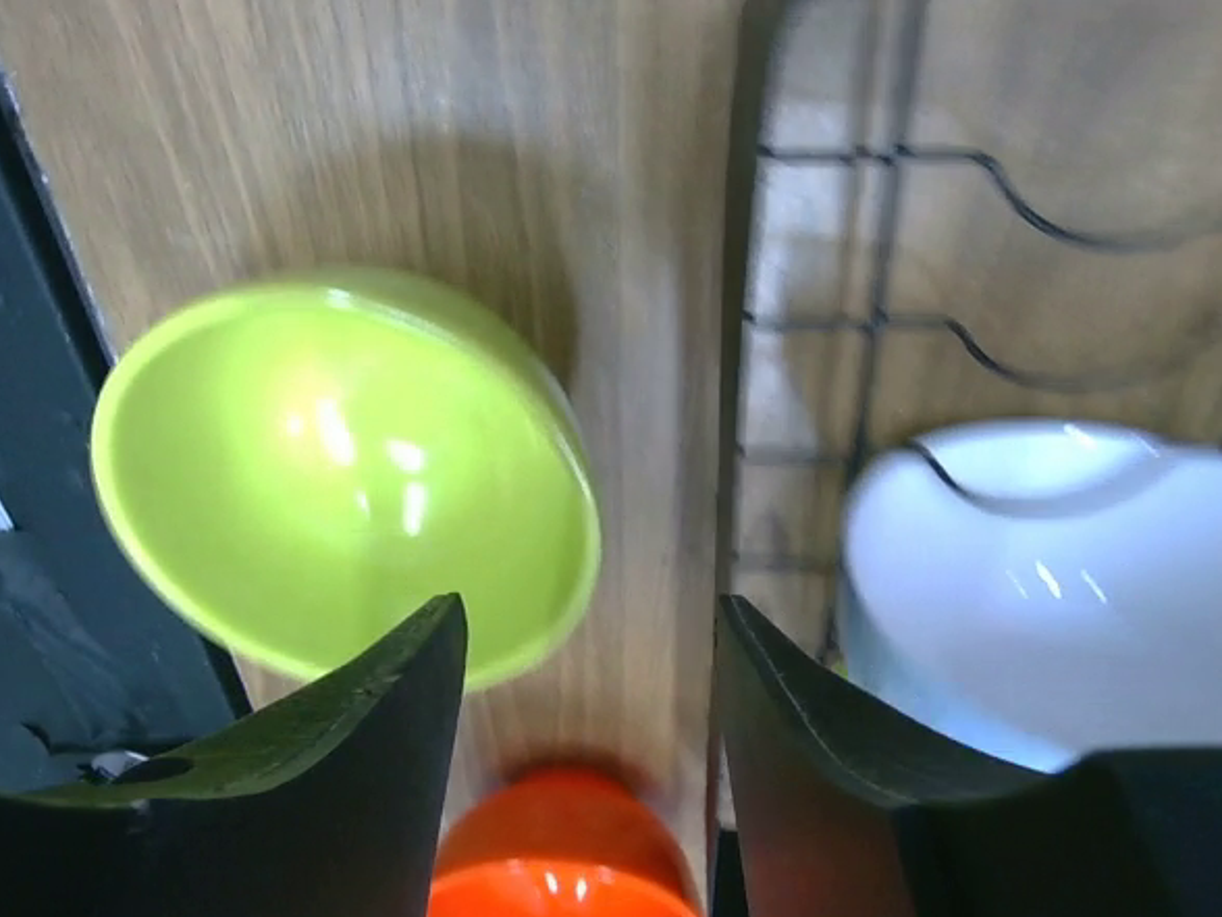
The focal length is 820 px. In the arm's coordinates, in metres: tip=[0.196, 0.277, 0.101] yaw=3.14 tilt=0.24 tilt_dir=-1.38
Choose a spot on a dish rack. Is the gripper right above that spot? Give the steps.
Dish rack: pixel (1208, 385)
Where the gripper would land: (612, 374)
Offset right in the image ≈ 0.160 m
Offset up in the image ≈ -0.001 m
Image right, in the arm's axes = (cos(yaw), sin(yaw)) = (cos(3.14), sin(3.14)) = (-1.000, 0.002)
Image up, in the arm's axes = (-sin(yaw), cos(yaw)) = (-0.002, -1.000)
Move = offset right × image right + offset up × image up = 0.160 × (-1.000, 0.002) + (-0.001) × (-0.002, -1.000) = (-0.160, 0.001) m
Target = tip + move = (0.196, 0.277) + (-0.160, 0.001) = (0.036, 0.278) m
Distance to move = √((-0.160)² + 0.001²) = 0.160 m
Lined up (within 0.02 m)? 0.160 ≥ 0.02, so no
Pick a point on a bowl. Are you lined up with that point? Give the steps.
Bowl: pixel (331, 448)
Where the gripper would land: (612, 374)
Offset right in the image ≈ -0.076 m
Offset up in the image ≈ -0.015 m
Image right, in the arm's axes = (cos(yaw), sin(yaw)) = (cos(3.14), sin(3.14)) = (-1.000, 0.002)
Image up, in the arm's axes = (-sin(yaw), cos(yaw)) = (-0.002, -1.000)
Move = offset right × image right + offset up × image up = -0.076 × (-1.000, 0.002) + (-0.015) × (-0.002, -1.000) = (0.076, 0.015) m
Target = tip + move = (0.196, 0.277) + (0.076, 0.015) = (0.272, 0.292) m
Distance to move = √(0.076² + 0.015²) = 0.077 m
Lined up (within 0.02 m)? 0.077 ≥ 0.02, so no
